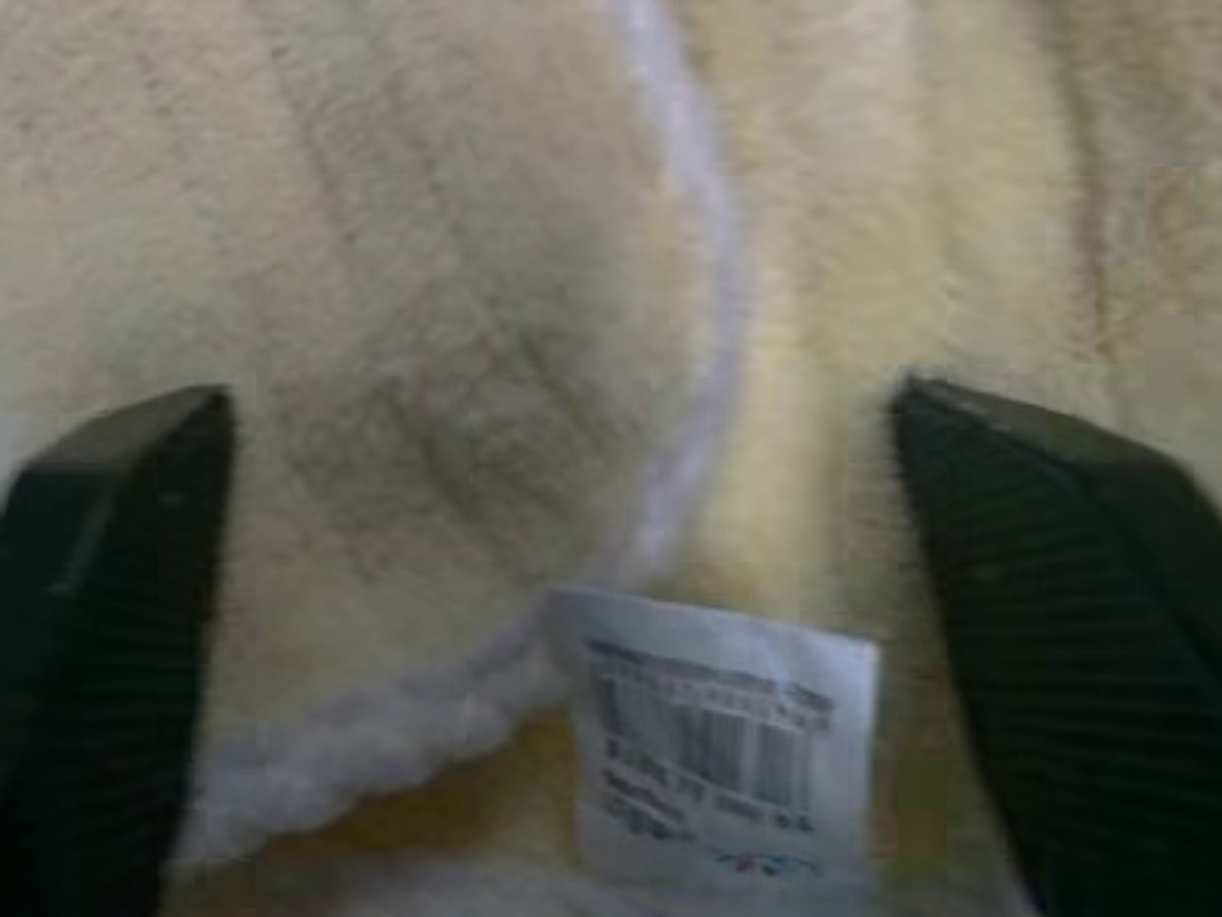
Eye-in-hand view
Operator: Considering the location of the towel at [538, 29], what displacement along the camera's left/right, up/down and forward/back would the small white tag at [723, 724] need to reach it?
(A) left 1.4 centimetres; up 5.4 centimetres; forward 0.6 centimetres (B) left 1.4 centimetres; down 5.4 centimetres; forward 0.6 centimetres
Robot: (A) left 1.4 centimetres; up 5.4 centimetres; forward 0.6 centimetres
Operator: Is the small white tag narrow enough to be grasped by fingers that can open only to 3.8 centimetres?
(A) No (B) Yes
Robot: (B) Yes
